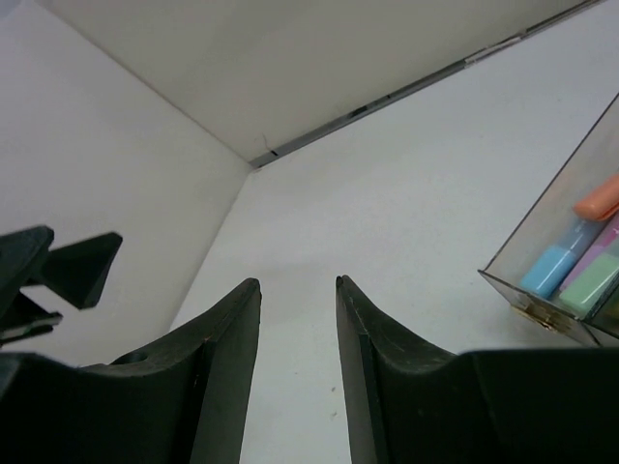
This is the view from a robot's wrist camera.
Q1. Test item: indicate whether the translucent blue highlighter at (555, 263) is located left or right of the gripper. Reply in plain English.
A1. To reach the translucent blue highlighter at (555, 263), the hand has to go right.

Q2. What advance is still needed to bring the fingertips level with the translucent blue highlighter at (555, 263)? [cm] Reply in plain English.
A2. In the gripper's forward direction, the gap from the tips to the translucent blue highlighter at (555, 263) measures 9.3 cm.

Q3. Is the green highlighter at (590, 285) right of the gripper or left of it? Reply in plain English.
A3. To bring the tool in line with the green highlighter at (590, 285), nudge it right.

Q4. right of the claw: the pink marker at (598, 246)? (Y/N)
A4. Y

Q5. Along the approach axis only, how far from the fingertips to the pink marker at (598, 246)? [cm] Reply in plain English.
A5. The forward offset of the pink marker at (598, 246) from the gripper's fingertips along the gripper's axis is 9.3 cm.

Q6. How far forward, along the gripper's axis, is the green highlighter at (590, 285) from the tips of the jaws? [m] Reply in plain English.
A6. In the pointing direction, the distance still to close between the jaws and the green highlighter at (590, 285) is 0.054 m.

